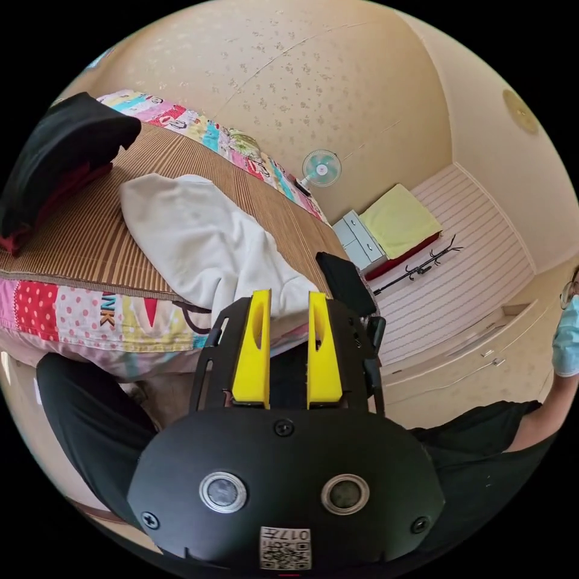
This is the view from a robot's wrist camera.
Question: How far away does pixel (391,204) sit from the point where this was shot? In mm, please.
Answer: 2381 millimetres

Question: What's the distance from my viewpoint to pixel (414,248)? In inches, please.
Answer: 88.0 inches

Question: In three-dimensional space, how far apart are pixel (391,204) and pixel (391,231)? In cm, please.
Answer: 52.7 centimetres

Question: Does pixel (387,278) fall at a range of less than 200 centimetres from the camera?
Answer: No

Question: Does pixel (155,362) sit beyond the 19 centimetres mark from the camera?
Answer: Yes

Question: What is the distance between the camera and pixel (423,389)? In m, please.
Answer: 1.158 metres

